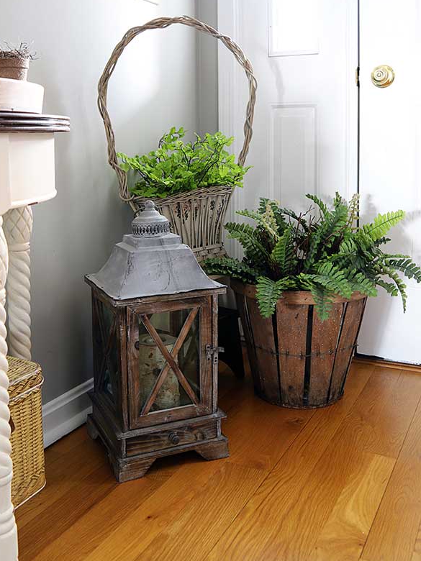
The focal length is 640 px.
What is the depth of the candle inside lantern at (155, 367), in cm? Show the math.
Edges: (159, 331), (163, 409)
Real span: about 16.3 cm
Apparent span = sqrt((163 - 159)^2 + (409 - 331)^2) = 78 px
Depth = focal length * real span / apparent span = 640 * 16.3 / 78 = 133.7 cm
